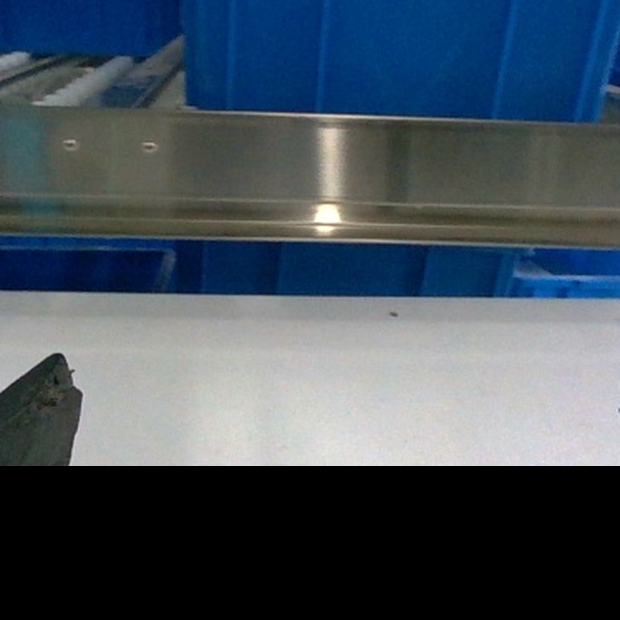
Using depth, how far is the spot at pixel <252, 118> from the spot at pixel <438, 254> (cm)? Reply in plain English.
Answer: I get 43.9 centimeters.
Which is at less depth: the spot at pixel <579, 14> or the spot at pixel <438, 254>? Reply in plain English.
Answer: Closer: the spot at pixel <579, 14>
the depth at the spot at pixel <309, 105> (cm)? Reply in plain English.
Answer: The camera is 48.8 centimeters from the spot at pixel <309, 105>.
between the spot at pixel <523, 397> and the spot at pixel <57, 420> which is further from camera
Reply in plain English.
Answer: The farther one is the spot at pixel <523, 397>.
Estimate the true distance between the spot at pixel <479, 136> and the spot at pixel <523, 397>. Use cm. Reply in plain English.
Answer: I get 19.3 centimeters.
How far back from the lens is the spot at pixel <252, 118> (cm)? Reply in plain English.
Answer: Depth: 45.4 centimeters.
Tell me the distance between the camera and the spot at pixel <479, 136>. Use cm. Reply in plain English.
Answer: Looks like 47.1 centimeters.
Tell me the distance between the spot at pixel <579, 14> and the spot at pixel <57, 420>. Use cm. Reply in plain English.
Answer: Estimated: 48.2 centimeters.
